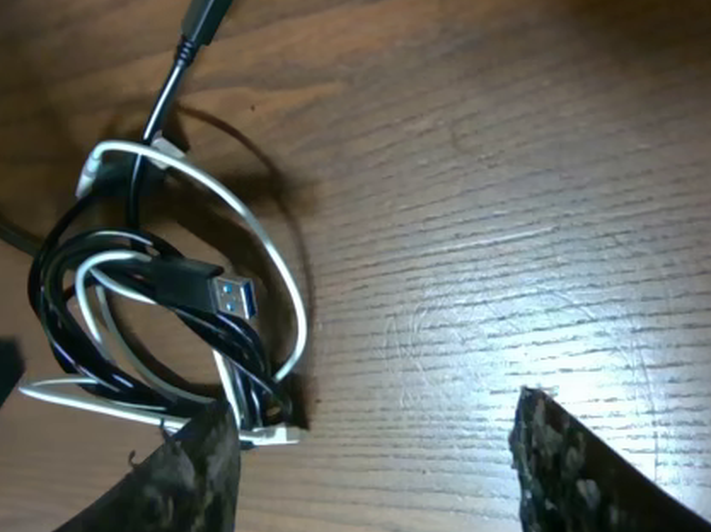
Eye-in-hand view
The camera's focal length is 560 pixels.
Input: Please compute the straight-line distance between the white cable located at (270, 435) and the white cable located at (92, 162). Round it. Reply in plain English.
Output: Around 0.13 m.
